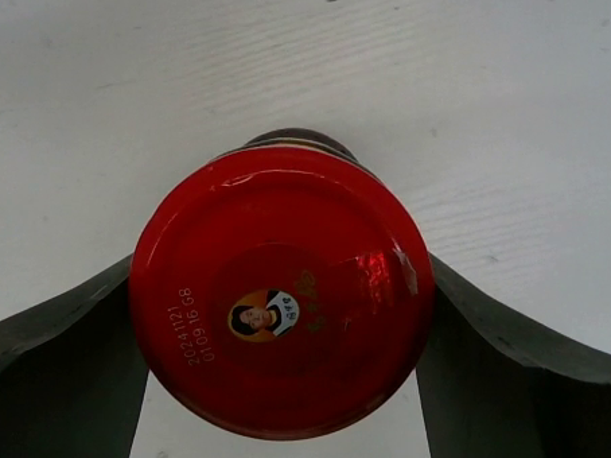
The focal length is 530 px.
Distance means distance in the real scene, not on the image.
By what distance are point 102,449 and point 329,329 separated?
0.166 ft

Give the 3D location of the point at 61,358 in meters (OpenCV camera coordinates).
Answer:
(-0.040, 0.021, 0.086)

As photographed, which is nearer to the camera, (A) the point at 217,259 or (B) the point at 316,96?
(A) the point at 217,259

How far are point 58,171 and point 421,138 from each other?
167 millimetres

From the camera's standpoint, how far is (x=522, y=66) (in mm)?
231

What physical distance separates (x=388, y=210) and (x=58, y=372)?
67 mm

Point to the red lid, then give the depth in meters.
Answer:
[281, 290], 0.110 meters

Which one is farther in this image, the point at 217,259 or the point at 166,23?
the point at 166,23

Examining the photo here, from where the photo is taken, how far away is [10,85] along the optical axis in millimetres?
233

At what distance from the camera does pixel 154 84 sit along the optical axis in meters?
0.23

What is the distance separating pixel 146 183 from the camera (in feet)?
0.80

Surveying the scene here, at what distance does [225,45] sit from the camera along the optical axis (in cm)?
22.9

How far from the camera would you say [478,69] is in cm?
23.1

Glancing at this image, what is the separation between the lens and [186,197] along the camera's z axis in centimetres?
10.8

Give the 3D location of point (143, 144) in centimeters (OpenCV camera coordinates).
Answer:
(-7.4, -3.8, 23.8)

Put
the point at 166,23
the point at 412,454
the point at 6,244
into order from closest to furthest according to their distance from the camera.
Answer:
1. the point at 166,23
2. the point at 6,244
3. the point at 412,454

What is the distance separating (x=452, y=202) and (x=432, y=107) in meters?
0.04

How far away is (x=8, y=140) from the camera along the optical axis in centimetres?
23.8
